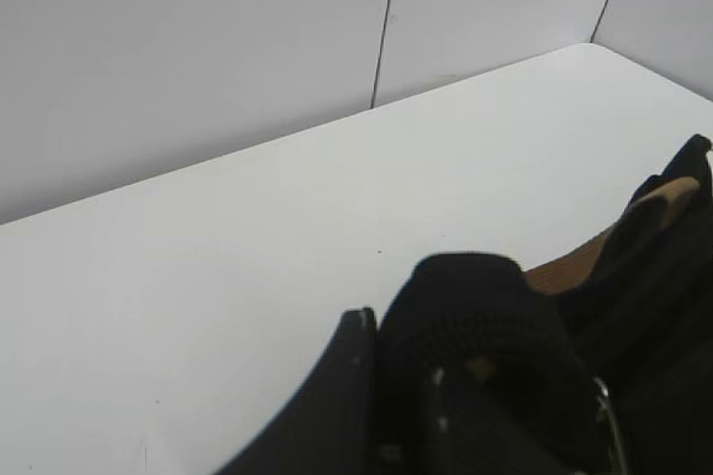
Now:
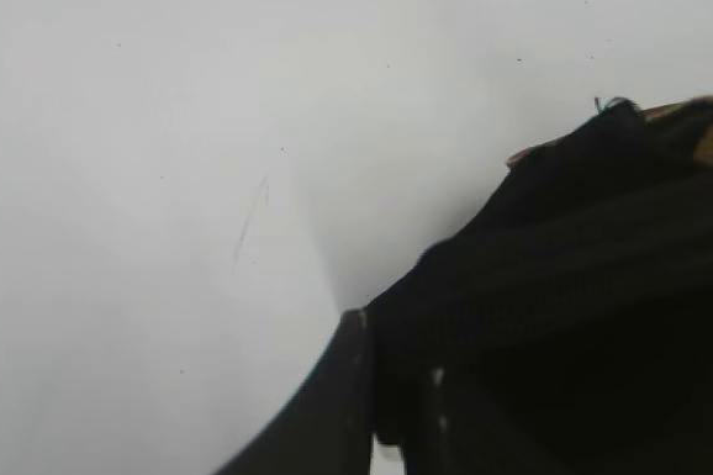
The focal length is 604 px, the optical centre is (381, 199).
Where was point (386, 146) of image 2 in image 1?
[235, 373]
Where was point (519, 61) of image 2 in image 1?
[349, 256]
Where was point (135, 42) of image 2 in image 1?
out of view
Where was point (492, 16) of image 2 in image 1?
[318, 221]
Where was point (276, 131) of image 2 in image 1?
[119, 389]
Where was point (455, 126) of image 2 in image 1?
[300, 334]
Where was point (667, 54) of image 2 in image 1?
[475, 220]
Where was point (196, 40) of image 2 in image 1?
[26, 315]
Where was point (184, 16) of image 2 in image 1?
[11, 294]
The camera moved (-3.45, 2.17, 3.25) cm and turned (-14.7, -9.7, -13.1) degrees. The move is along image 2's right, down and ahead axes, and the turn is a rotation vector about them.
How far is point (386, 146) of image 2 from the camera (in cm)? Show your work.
Same point in image 1: (235, 373)
Lens distortion: small
Without the rotation = (235, 373) rotated by (14.7, 9.7, 13.1) degrees = (327, 188)
Disparity in x = 327 - 386 = -59 px
Pixels from centre = 327 - 381 = -54 px
Depth = (focal length · move right - pixels from centre · move ahead) / disparity = (604 · (-3.45) - (-54) · 3.25) / (-59) = (-2083.8 - (-175.5)) / (-59) = -1908.3 / (-59) = 32.3 cm
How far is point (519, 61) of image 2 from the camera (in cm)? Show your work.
Same point in image 1: (349, 256)
Lens distortion: small
Without the rotation = (349, 256) rotated by (14.7, 9.7, 13.1) degrees = (457, 104)
Disparity in x = 457 - 519 = -62 px
Pixels from centre = 457 - 381 = 76 px
Depth = (focal length · move right - pixels from centre · move ahead) / disparity = (604 · (-3.45) - 76 · 3.25) / (-62) = (-2083.8 - 247) / (-62) = -2330.8 / (-62) = 37.6 cm
